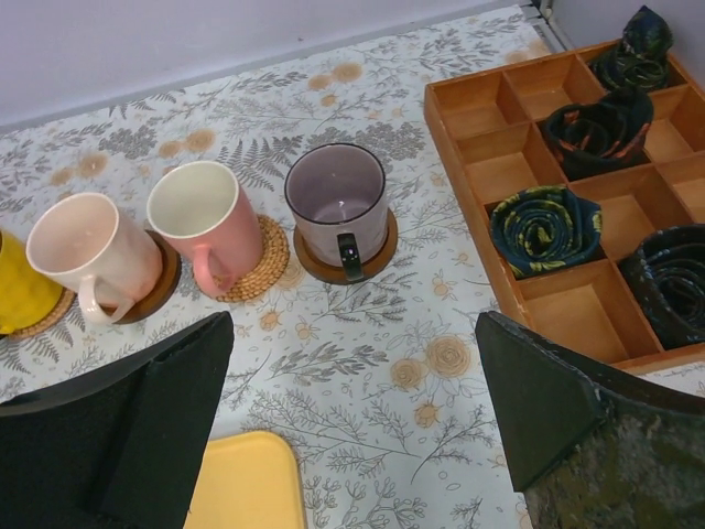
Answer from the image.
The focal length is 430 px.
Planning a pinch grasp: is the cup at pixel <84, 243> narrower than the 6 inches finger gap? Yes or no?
Yes
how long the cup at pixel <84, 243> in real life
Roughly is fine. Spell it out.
Five inches
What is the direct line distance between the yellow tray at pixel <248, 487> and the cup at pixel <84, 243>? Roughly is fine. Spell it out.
Eleven inches
